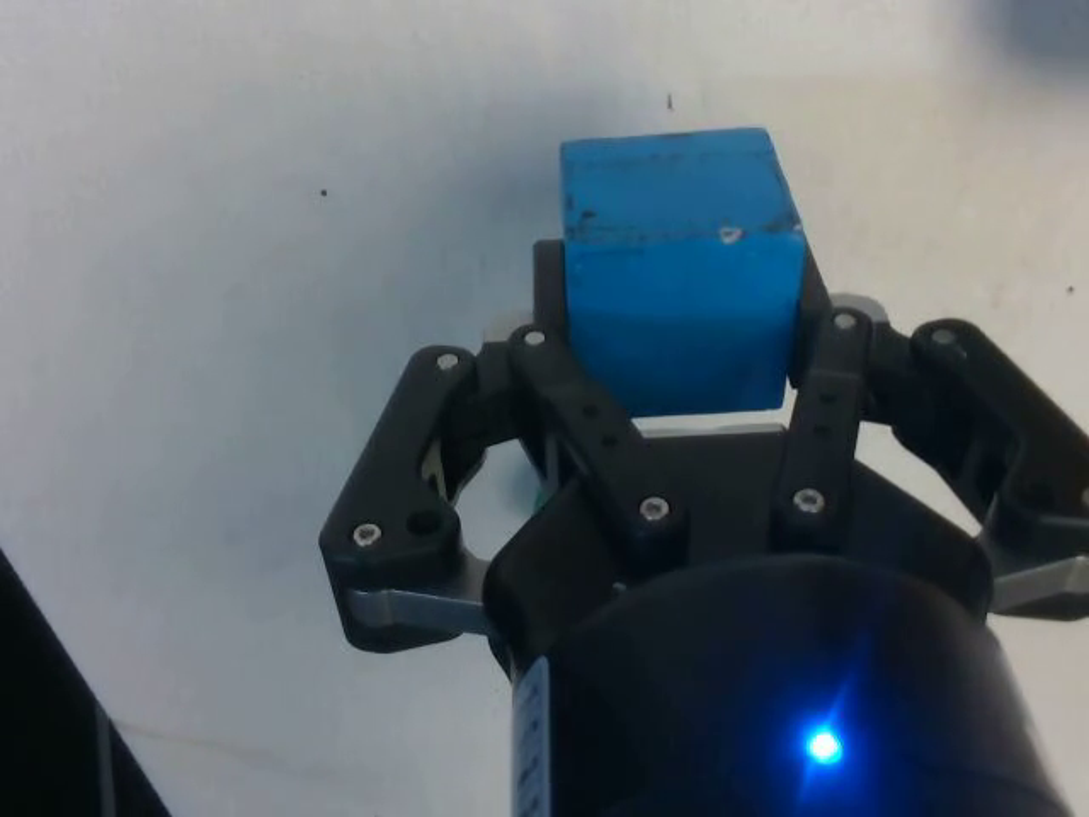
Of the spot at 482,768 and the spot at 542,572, the spot at 482,768 is lower.
